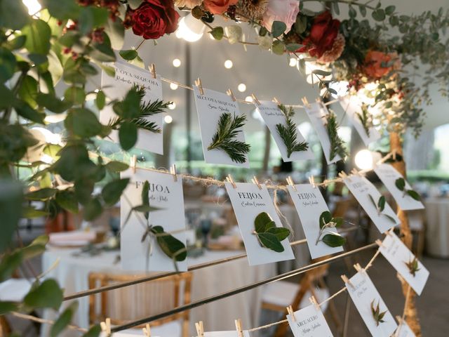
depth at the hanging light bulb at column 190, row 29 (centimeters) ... 125.8
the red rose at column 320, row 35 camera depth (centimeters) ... 109.6
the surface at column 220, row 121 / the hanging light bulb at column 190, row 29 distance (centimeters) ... 36.3
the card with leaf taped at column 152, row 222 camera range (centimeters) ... 83.3
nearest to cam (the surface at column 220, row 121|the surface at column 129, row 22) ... surface at column 129, row 22
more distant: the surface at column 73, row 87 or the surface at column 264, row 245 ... surface at column 264, row 245
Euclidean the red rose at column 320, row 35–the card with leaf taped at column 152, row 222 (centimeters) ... 49.0
